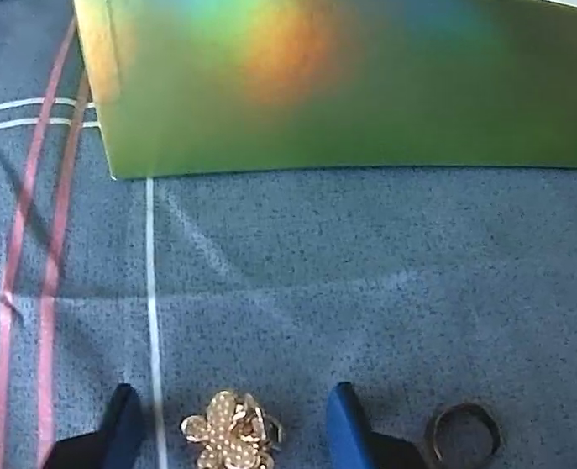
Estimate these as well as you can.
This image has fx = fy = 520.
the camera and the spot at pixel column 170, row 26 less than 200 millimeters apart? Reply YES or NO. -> YES
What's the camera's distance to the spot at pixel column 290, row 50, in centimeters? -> approx. 14.0 centimeters
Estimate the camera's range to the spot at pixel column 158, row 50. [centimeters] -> approx. 13.3 centimeters
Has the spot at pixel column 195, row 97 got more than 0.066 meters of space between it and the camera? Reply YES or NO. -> YES
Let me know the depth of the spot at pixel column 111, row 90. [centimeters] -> approx. 14.1 centimeters
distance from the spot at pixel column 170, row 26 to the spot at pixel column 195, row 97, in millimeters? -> approx. 26 millimeters
